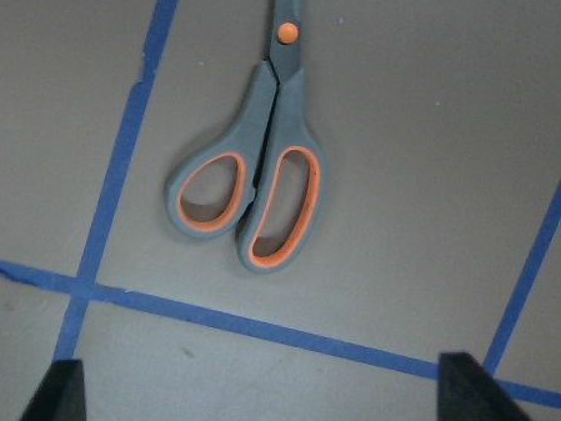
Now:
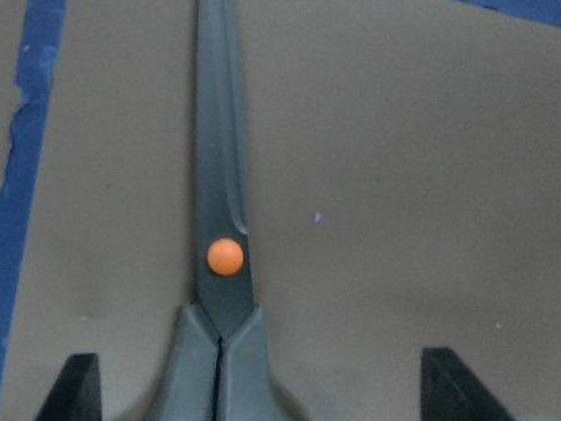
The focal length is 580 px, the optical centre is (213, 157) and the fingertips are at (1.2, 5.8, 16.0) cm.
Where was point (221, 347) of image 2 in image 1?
[278, 87]
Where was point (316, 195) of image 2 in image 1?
[342, 8]
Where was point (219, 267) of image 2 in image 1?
[283, 39]
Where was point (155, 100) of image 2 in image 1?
out of view
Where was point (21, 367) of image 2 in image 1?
[162, 88]
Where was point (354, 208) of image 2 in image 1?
[363, 18]
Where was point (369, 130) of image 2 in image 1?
out of view
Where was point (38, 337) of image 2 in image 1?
[174, 71]
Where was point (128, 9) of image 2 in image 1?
out of view
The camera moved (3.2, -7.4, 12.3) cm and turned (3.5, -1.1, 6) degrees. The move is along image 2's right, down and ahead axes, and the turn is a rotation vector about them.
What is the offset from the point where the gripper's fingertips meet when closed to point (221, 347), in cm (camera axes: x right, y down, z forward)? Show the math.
In image 1: (278, 87)
Lens distortion: small
With the camera's turn undone = (278, 87) rotated by (-3.5, 1.1, -6) degrees = (283, 116)
Disparity in y = 116 - 347 = -231 px
Pixels from centre = 116 - 157 = -41 px
Depth = (focal length * move down - pixels from centre * move ahead) / disparity = (580 * (-7.4) - (-41) * 12.3) / (-231) = (-4292 - (-504.3)) / (-231) = -3787.7 / (-231) = 16.4 cm
Right of the camera = (x - centre x) * depth / focal length = (221 - 213) * 16.4 / 580 = 0.2 cm
Down from the camera = (y - centre y) * depth / focal length = (347 - 157) * 16.4 / 580 = 5.4 cm
From the fingertips = (right, down, depth) - fingertips = (0.2, 5.4, 16.4) - (1.2, 5.8, 16.0) = (-1.0, -0.4, 0.4) cm
Between the fingers? yes
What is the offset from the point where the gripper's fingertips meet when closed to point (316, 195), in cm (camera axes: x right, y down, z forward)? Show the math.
In image 1: (342, 8)
Lens distortion: small
With the camera's turn undone = (342, 8) rotated by (-3.5, 1.1, -6) degrees = (337, 32)
Disparity in y = 32 - 195 = -163 px
Pixels from centre = 32 - 157 = -125 px
Depth = (focal length * move down - pixels from centre * move ahead) / disparity = (580 * (-7.4) - (-125) * 12.3) / (-163) = (-4292 - (-1537.5)) / (-163) = -2754.5 / (-163) = 16.9 cm
Right of the camera = (x - centre x) * depth / focal length = (316 - 213) * 16.9 / 580 = 3.0 cm
Down from the camera = (y - centre y) * depth / focal length = (195 - 157) * 16.9 / 580 = 1.1 cm
From the fingertips = (right, down, depth) - fingertips = (3.0, 1.1, 16.9) - (1.2, 5.8, 16.0) = (1.8, -4.7, 0.9) cm
Between the fingers? no
